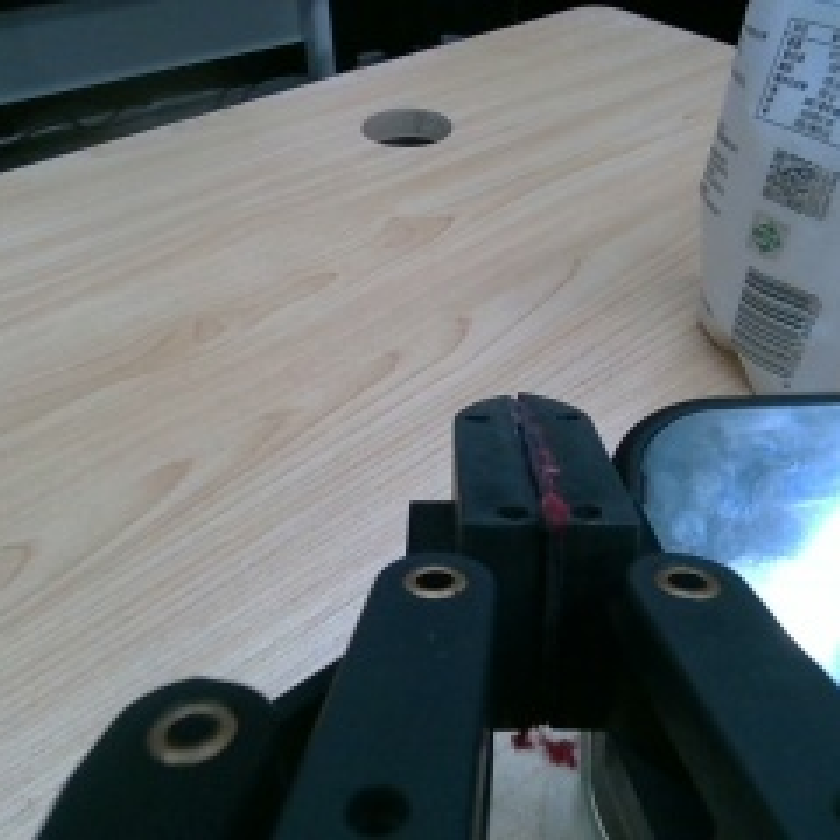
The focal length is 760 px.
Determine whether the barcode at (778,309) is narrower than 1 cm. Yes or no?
no
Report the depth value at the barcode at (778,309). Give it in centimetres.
around 24.1 cm
